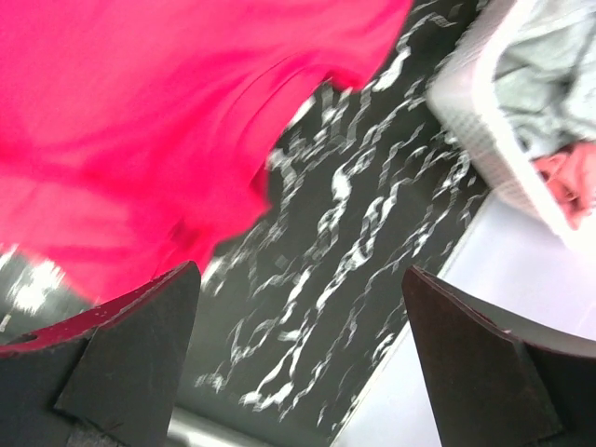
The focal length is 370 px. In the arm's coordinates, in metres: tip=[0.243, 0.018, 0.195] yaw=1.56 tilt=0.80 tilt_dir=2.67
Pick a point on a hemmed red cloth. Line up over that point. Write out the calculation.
Hemmed red cloth: pixel (145, 111)
Spot straight below the gripper: (214, 219)
Gap right in the picture ≈ -0.047 m
Gap up in the picture ≈ 0.085 m
Picture right, in the arm's axes = (cos(yaw), sin(yaw)) = (cos(1.56), sin(1.56)) = (0.011, 1.000)
Picture up, in the arm's axes = (-sin(yaw), cos(yaw)) = (-1.000, 0.011)
Move = gap right × picture right + gap up × picture up = -0.047 × (0.011, 1.000) + 0.085 × (-1.000, 0.011) = (-0.086, -0.046) m
Target = tip + move = (0.243, 0.018) + (-0.086, -0.046) = (0.157, -0.028) m
Length of the move = √((-0.086)² + (-0.046)²) = 0.098 m
Lined up to begin with (within 0.02 m)? 0.098 ≥ 0.02, so no
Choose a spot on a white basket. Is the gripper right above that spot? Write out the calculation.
White basket: pixel (462, 97)
Spot straight below the gripper: (214, 219)
Gap right in the picture ≈ 0.213 m
Gap up in the picture ≈ 0.103 m
Picture right, in the arm's axes = (cos(yaw), sin(yaw)) = (cos(1.56), sin(1.56)) = (0.011, 1.000)
Picture up, in the arm's axes = (-sin(yaw), cos(yaw)) = (-1.000, 0.011)
Move = gap right × picture right + gap up × picture up = 0.213 × (0.011, 1.000) + 0.103 × (-1.000, 0.011) = (-0.101, 0.214) m
Target = tip + move = (0.243, 0.018) + (-0.101, 0.214) = (0.142, 0.232) m
Length of the move = √((-0.101)² + 0.214²) = 0.237 m
Lined up (within 0.02 m)? 0.237 ≥ 0.02, so no
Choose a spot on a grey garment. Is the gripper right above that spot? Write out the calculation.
Grey garment: pixel (545, 86)
Spot straight below the gripper: (214, 219)
Gap right in the picture ≈ 0.314 m
Gap up in the picture ≈ 0.119 m
Picture right, in the arm's axes = (cos(yaw), sin(yaw)) = (cos(1.56), sin(1.56)) = (0.011, 1.000)
Picture up, in the arm's axes = (-sin(yaw), cos(yaw)) = (-1.000, 0.011)
Move = gap right × picture right + gap up × picture up = 0.314 × (0.011, 1.000) + 0.119 × (-1.000, 0.011) = (-0.116, 0.315) m
Target = tip + move = (0.243, 0.018) + (-0.116, 0.315) = (0.127, 0.333) m
Length of the move = √((-0.116)² + 0.315²) = 0.336 m
Lined up (within 0.02 m)? 0.336 ≥ 0.02, so no
